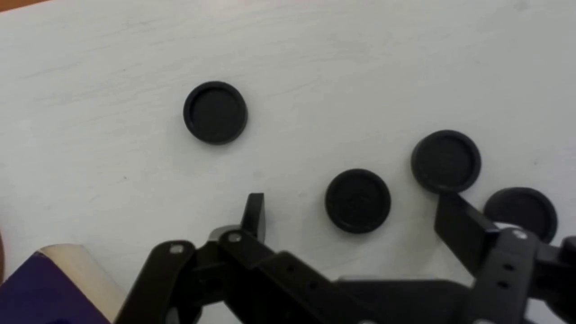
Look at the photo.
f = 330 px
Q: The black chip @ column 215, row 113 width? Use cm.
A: approx. 3.1 centimeters
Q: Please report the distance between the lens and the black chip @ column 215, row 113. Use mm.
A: approx. 163 millimeters
